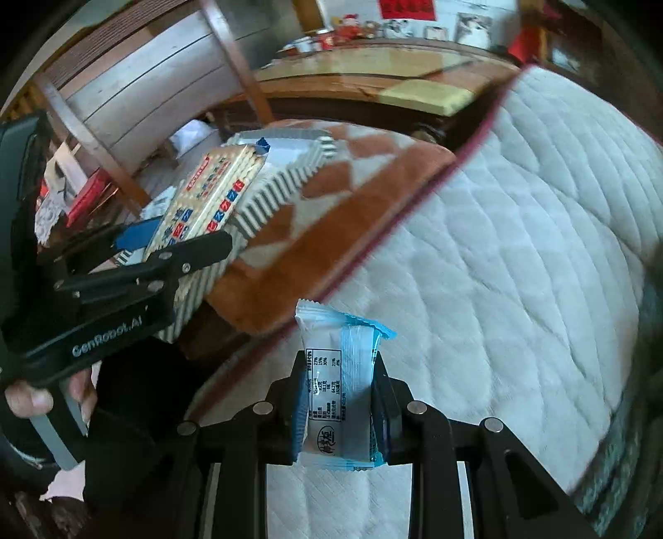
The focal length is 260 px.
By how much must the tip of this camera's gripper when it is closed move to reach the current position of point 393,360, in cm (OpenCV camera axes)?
(4.9, 1.9, 7.7)

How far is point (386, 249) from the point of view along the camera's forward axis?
0.263 meters

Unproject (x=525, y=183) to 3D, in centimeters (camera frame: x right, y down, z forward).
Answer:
(27.4, -15.8, 26.2)

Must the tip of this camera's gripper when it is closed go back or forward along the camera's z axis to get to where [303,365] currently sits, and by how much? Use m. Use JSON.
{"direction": "back", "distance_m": 0.025}

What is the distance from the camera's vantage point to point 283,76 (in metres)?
0.743

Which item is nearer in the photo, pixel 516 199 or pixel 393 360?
pixel 393 360

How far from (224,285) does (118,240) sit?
5.32 inches

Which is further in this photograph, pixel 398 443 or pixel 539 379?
pixel 539 379

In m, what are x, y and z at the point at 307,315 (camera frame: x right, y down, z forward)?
(-0.011, 0.009, 0.112)

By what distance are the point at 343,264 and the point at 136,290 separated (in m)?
0.196

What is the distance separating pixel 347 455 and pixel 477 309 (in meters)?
0.175

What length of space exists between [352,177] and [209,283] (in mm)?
210

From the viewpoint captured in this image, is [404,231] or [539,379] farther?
[404,231]

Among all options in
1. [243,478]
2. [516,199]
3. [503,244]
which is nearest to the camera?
[243,478]

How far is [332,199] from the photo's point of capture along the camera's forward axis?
28.3 cm

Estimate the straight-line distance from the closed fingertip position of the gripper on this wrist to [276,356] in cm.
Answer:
12.6

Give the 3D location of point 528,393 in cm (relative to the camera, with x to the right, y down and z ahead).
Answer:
(16.6, 8.5, 15.9)

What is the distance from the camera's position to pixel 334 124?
387 mm

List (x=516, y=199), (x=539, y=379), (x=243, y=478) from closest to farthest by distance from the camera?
(x=243, y=478)
(x=539, y=379)
(x=516, y=199)

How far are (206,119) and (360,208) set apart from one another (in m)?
2.269

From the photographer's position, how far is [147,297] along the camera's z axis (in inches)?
3.15

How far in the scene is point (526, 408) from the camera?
155mm

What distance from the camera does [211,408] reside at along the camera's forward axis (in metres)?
0.230

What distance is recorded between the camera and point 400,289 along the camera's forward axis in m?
0.237

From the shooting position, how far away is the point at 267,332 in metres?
0.228

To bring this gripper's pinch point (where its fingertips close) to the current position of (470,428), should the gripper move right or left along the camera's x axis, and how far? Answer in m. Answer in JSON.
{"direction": "right", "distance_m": 0.045}

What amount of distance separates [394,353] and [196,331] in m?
0.204
